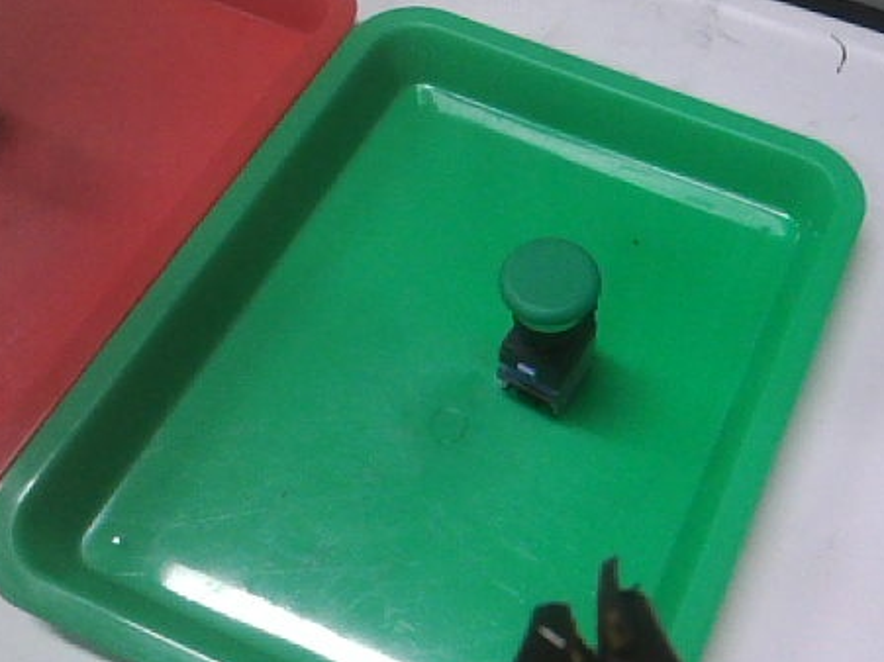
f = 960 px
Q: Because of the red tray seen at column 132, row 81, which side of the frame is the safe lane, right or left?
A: Right
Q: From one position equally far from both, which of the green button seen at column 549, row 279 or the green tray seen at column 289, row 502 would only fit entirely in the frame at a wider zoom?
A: The green tray
